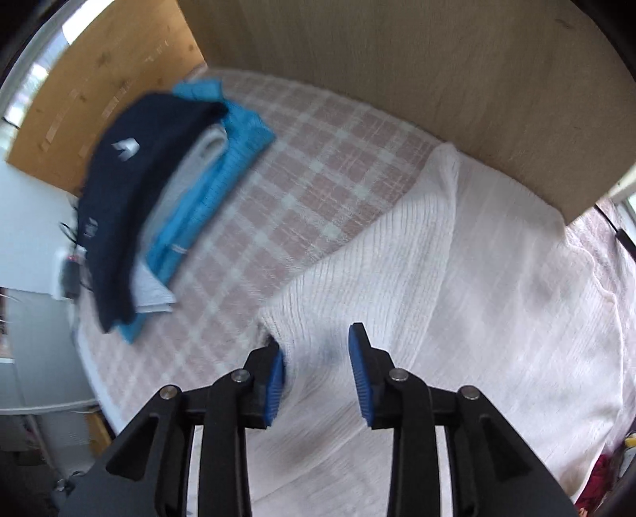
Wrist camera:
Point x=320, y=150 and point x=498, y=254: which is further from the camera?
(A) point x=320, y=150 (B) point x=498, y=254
A
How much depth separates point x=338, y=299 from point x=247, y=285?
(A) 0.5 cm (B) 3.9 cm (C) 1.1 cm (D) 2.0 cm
B
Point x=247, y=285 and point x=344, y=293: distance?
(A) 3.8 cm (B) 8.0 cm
B
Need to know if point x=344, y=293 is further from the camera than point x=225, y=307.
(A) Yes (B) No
B
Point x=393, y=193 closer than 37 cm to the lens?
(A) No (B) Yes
B
